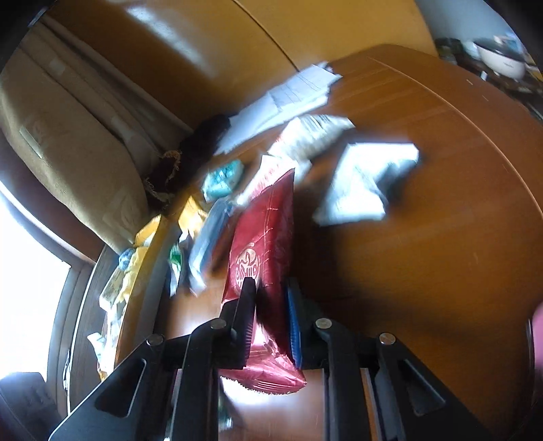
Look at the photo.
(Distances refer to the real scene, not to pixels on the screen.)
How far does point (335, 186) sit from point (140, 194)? 46.0 cm
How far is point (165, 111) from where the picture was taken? 54.6 cm
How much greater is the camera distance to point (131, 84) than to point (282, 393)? 35.2 cm
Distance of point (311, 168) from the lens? 21.0 cm
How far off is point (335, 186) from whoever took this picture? 17.1 cm
